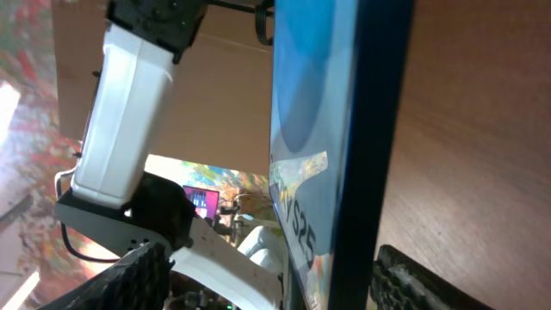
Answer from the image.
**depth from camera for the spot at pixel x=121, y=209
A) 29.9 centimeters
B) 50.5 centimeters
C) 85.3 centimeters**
A) 29.9 centimeters

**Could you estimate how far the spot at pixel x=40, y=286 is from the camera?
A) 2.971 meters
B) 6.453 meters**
A) 2.971 meters

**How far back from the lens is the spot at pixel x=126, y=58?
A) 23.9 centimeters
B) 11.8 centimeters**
A) 23.9 centimeters

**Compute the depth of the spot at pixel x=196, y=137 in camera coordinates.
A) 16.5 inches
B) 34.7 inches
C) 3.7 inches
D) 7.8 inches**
B) 34.7 inches

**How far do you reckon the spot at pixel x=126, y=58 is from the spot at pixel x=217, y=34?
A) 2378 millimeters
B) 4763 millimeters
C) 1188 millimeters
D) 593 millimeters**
D) 593 millimeters

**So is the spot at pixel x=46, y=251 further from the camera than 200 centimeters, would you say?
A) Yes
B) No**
A) Yes

